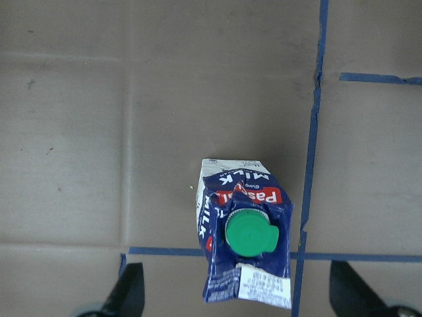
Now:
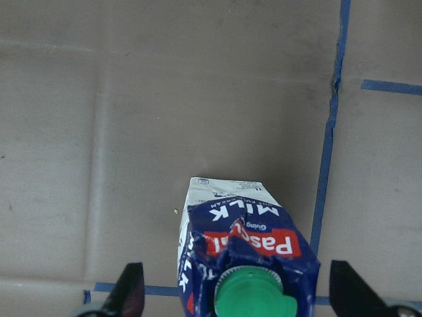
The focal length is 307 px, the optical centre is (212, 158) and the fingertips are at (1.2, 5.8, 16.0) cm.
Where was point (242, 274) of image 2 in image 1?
[242, 213]
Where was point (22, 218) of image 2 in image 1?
[69, 197]
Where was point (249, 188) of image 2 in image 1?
[249, 165]
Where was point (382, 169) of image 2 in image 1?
[359, 146]
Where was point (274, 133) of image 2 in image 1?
[269, 120]
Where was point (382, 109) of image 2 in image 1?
[357, 97]
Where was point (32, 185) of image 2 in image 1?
[76, 170]
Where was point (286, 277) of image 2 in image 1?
[271, 215]
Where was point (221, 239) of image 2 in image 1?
[228, 194]
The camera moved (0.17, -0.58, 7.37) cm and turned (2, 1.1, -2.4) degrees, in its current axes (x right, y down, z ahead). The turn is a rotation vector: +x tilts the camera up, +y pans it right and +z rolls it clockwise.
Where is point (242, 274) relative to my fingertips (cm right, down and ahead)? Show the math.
Match in image 1: (242, 213)
Lens distortion: small
With the camera's turn undone = (242, 213) rotated by (-2, -1.1, 2.4) degrees = (234, 225)
Shift in y = 225 − 274 = -49 px
Pixels from centre = 225 − 158 = 67 px
Depth = (focal length × move down − pixels from centre × move ahead) / shift = (307 × (-0.58) − 67 × 7.37) / (-49) = (-178.06 − 493.79) / (-49) = -671.85 / (-49) = 13.7 cm
Right of the camera = (x − centre x) × depth / focal length = (242 − 212) × 13.7 / 307 = 1.3 cm
Down from the camera = (y − centre y) × depth / focal length = (274 − 158) × 13.7 / 307 = 5.2 cm
Offset = (right, down, depth) − fingertips = (1.3, 5.2, 13.7) − (1.2, 5.8, 16.0) = (0.1, -0.6, -2.3) cm
Would closing now pinch that exact spot? yes
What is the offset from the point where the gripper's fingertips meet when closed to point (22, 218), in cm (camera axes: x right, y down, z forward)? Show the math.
Match in image 1: (69, 197)
Lens distortion: small
With the camera's turn undone = (69, 197) rotated by (-2, -1.1, 2.4) degrees = (59, 202)
Shift in x = 59 − 22 = 37 px
Pixels from centre = 59 − 212 = -153 px
Depth = (focal length × move right − pixels from centre × move ahead) / shift = (307 × 0.17 − (-153) × 7.37) / 37 = (52.19 − (-1127.61)) / 37 = 1179.8 / 37 = 31.9 cm
Right of the camera = (x − centre x) × depth / focal length = (22 − 212) × 31.9 / 307 = -19.7 cm
Down from the camera = (y − centre y) × depth / focal length = (218 − 158) × 31.9 / 307 = 6.2 cm
Offset = (right, down, depth) − fingertips = (-19.7, 6.2, 31.9) − (1.2, 5.8, 16.0) = (-20.9, 0.4, 15.9) cm
Would closing now pinch that exact spot? no
